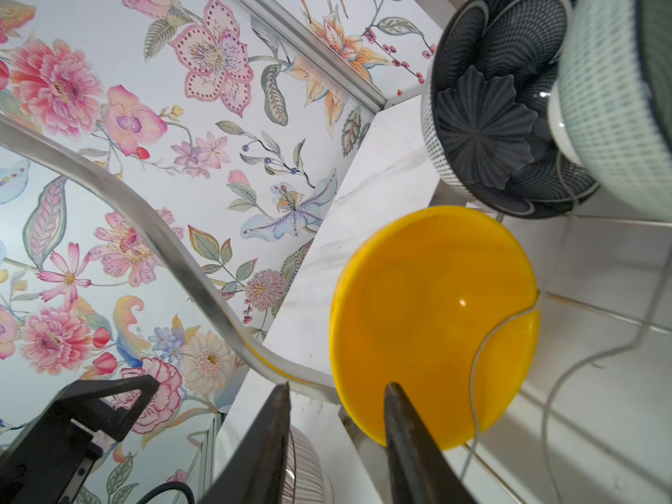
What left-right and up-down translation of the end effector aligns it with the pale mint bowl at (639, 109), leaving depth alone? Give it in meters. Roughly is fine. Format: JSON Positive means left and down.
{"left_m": -0.08, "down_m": -0.08}
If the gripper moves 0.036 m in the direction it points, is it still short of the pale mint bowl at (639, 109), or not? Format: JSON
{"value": false}
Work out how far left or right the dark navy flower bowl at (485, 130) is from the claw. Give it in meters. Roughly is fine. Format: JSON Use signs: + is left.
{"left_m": -0.10}
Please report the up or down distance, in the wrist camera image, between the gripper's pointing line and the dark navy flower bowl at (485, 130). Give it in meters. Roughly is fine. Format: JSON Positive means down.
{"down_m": -0.06}
